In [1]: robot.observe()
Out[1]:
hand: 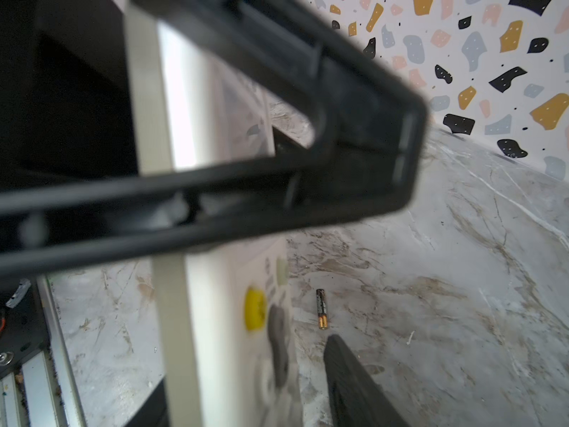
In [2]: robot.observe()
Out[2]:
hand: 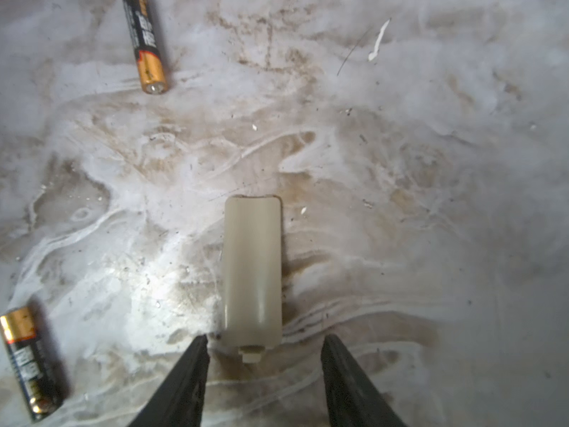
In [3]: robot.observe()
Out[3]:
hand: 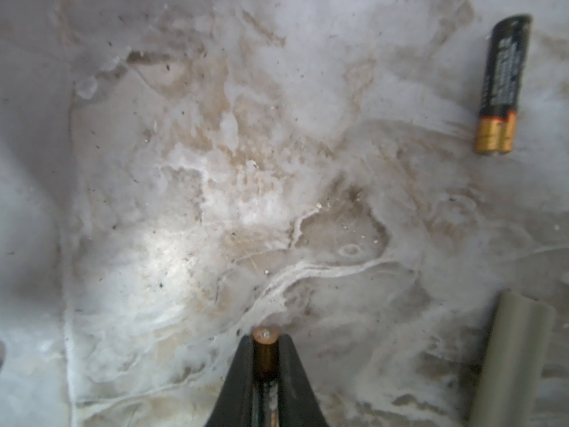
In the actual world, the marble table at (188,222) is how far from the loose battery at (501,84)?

0.122 m

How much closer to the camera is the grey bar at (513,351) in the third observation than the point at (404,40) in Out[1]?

0.422 m

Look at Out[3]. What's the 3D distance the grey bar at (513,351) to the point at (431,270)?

0.047 m

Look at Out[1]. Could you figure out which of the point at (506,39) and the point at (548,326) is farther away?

the point at (506,39)

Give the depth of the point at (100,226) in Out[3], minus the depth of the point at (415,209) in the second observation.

-0.020 m

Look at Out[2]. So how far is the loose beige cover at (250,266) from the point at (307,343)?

0.039 m

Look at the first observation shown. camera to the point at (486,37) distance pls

0.447 m

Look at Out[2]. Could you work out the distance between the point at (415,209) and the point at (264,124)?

0.073 m

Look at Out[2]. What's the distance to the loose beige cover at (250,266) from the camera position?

0.103 m

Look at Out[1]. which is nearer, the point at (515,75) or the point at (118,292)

the point at (118,292)

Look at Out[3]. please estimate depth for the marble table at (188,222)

0.091 m

